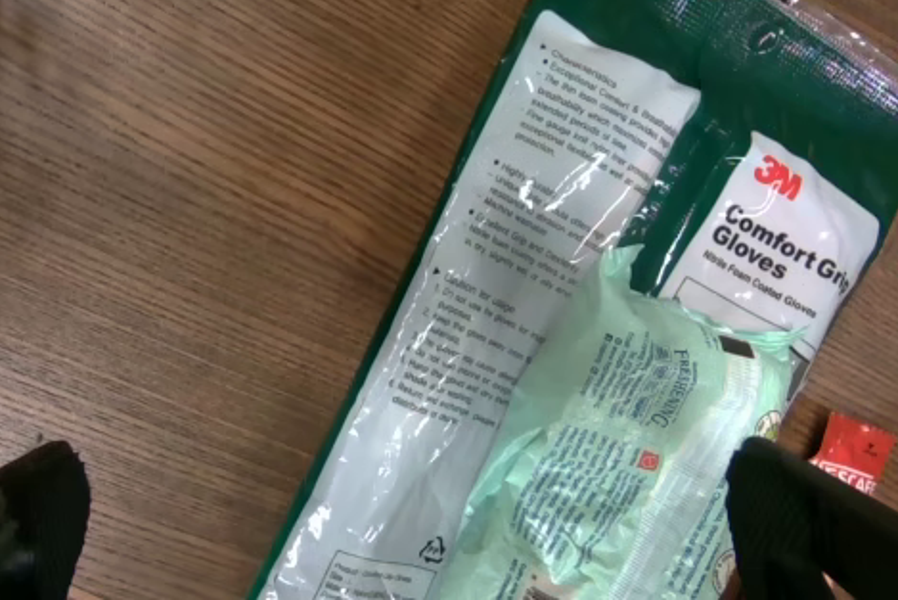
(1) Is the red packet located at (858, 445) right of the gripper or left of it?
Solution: Right
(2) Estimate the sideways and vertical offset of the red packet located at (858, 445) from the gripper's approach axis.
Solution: Right 15 cm; down 7 cm
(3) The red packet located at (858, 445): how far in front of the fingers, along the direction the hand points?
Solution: 8 cm
